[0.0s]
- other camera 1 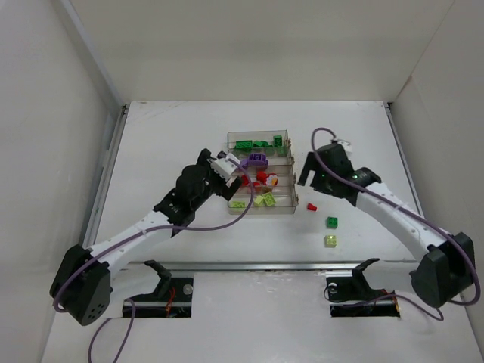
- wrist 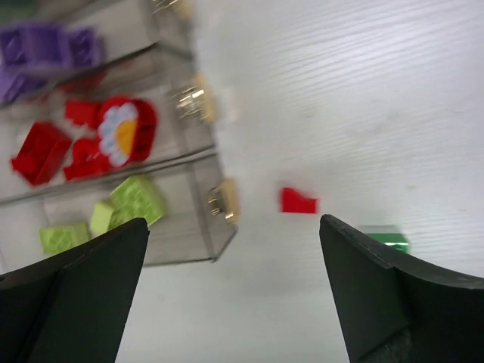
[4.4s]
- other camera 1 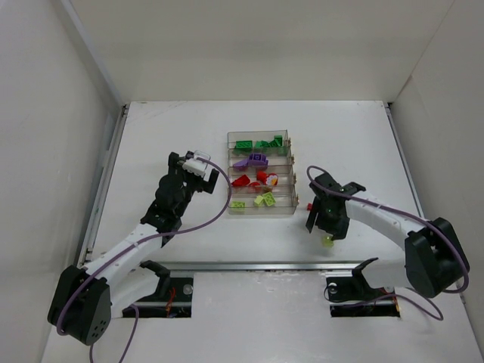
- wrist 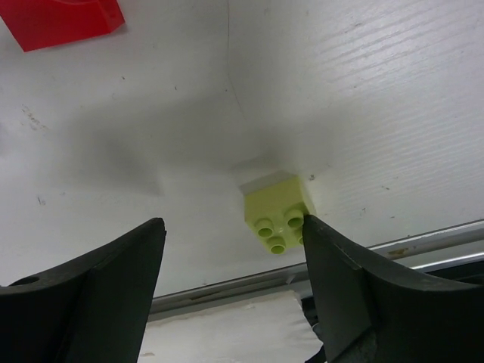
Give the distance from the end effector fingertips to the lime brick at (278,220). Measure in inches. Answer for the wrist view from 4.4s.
1 in
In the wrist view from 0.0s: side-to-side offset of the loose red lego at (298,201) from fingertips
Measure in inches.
Right by 2 in
